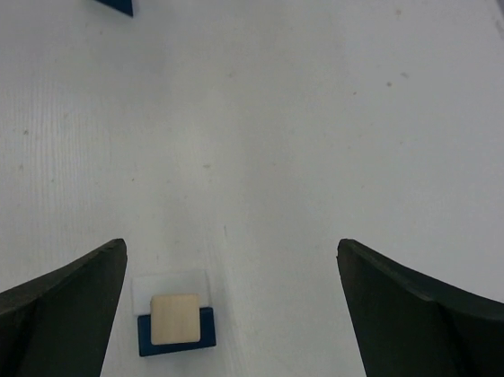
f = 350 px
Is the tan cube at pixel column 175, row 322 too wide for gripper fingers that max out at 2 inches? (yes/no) no
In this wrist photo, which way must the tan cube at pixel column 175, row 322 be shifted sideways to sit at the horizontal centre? right
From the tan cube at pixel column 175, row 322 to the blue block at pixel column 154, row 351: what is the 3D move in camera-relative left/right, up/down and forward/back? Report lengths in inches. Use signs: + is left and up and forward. (+1.0, -1.6, +2.0)
